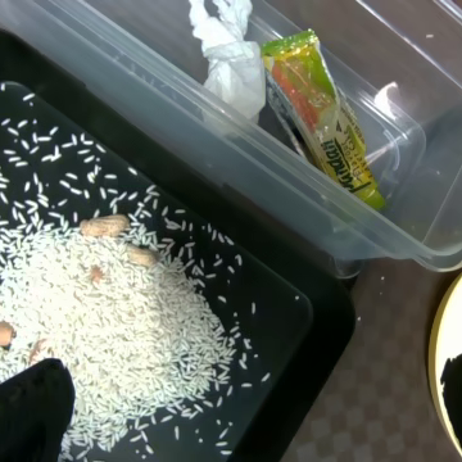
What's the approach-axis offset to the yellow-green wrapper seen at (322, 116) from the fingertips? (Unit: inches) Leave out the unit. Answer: 8.4
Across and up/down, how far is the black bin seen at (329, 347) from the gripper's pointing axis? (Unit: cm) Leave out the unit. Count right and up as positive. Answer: 4.8, -10.7
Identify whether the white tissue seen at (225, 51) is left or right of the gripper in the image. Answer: left
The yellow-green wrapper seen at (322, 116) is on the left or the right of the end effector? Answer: right
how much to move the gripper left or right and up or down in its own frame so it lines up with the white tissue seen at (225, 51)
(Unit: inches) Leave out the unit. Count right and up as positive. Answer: -0.7, 2.3
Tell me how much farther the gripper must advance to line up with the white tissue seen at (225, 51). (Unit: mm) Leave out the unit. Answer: 205
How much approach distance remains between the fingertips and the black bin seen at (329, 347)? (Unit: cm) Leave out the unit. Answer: 13.2
